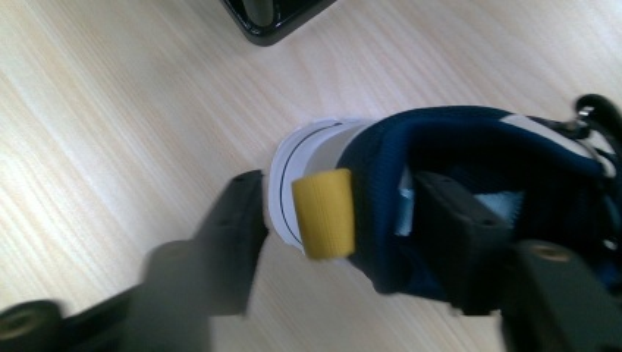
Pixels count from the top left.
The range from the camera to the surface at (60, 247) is 7 inches.
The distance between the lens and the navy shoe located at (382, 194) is 3 inches.
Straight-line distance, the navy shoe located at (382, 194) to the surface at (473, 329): 6 inches.
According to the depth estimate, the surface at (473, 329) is 7 inches from the camera.
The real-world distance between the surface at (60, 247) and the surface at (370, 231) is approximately 7 inches.
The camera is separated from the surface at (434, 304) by 7 inches.
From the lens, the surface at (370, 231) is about 3 inches away.
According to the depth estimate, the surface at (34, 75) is 7 inches from the camera.
